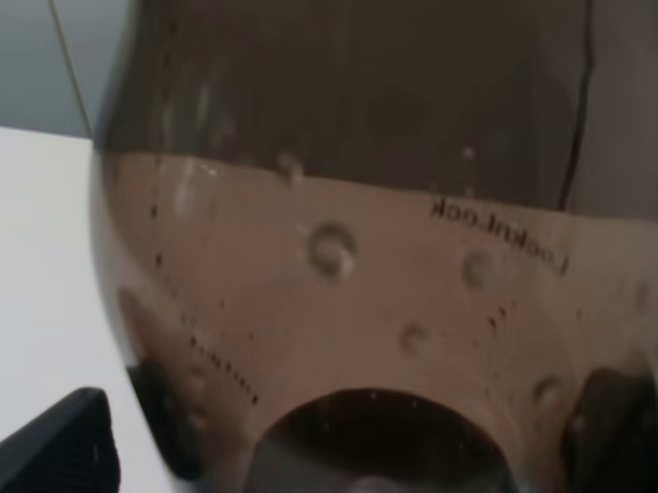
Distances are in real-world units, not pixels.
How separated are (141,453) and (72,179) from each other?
189 mm

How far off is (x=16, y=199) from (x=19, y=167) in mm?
33

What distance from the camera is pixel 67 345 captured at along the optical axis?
0.261 metres

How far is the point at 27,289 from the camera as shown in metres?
0.288

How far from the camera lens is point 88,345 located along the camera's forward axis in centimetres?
26.1

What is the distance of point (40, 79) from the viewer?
0.511 m

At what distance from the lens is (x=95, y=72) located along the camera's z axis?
0.494 meters

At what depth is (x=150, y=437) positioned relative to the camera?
8.97 inches

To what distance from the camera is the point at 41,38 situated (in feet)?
1.594

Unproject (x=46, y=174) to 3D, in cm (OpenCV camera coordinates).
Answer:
(-16.1, -4.4, 35.9)

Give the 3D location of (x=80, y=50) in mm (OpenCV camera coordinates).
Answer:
(-190, -155, 484)

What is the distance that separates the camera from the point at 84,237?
31.4cm

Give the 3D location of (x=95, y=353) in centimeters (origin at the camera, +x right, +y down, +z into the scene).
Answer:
(-9.5, 4.2, 25.7)

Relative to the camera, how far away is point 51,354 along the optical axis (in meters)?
0.258
